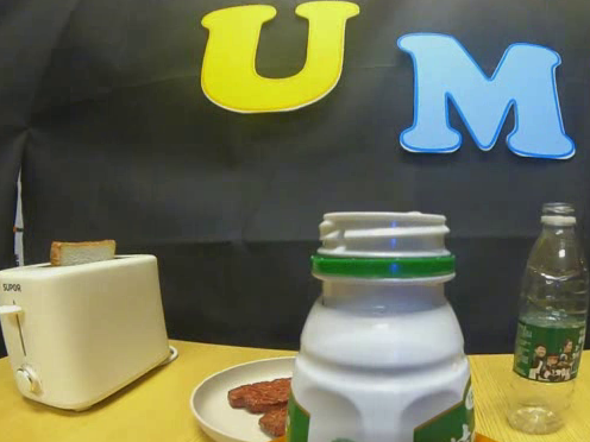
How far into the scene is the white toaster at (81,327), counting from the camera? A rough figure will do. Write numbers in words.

three hundred forty millimetres

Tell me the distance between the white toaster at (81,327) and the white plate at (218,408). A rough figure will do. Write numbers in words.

one hundred sixty-seven millimetres

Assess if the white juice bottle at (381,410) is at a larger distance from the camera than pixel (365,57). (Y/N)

N

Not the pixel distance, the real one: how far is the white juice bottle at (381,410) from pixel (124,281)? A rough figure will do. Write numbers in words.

four hundred eleven millimetres

